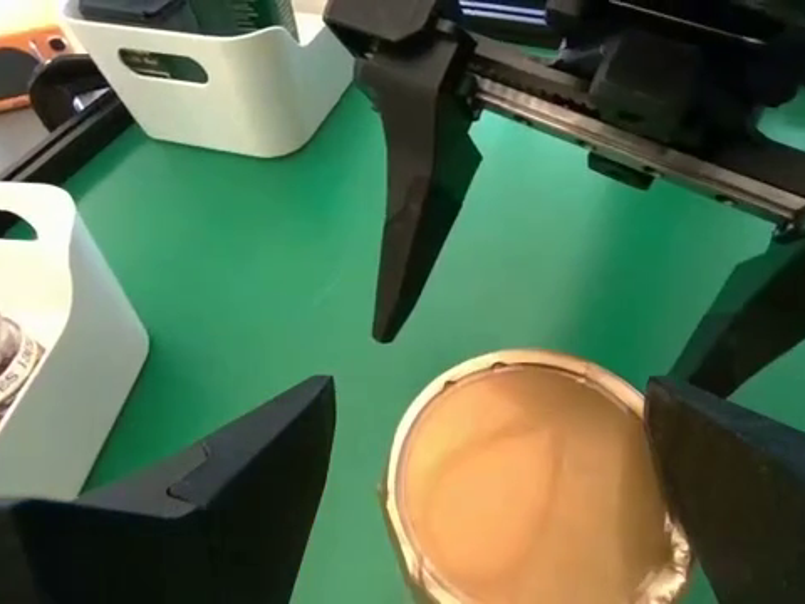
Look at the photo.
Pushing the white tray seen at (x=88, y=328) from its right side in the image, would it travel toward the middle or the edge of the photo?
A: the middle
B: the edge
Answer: B: the edge
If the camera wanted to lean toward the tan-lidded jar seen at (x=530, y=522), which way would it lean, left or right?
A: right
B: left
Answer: A: right
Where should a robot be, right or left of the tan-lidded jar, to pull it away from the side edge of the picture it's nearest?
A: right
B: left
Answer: B: left
